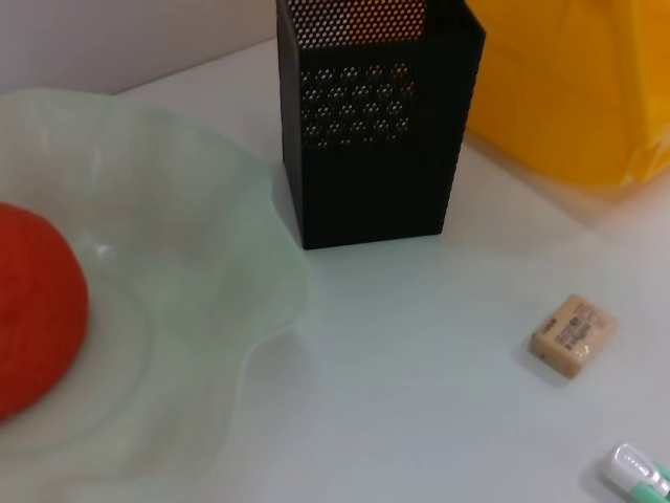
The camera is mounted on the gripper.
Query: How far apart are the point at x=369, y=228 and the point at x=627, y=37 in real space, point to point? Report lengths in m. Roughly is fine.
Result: roughly 0.13 m
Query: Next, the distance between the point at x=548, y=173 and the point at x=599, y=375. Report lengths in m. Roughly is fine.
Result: roughly 0.12 m
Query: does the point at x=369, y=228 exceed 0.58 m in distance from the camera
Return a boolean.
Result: false
